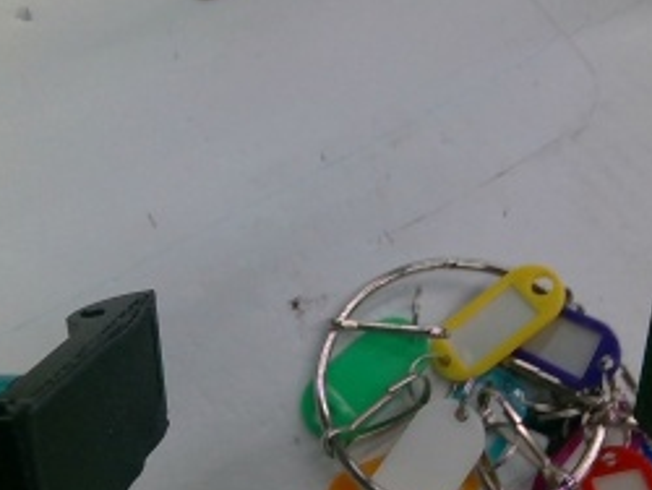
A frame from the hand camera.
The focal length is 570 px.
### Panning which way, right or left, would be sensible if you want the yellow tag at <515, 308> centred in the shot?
right

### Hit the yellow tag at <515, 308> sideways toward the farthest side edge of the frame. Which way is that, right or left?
left

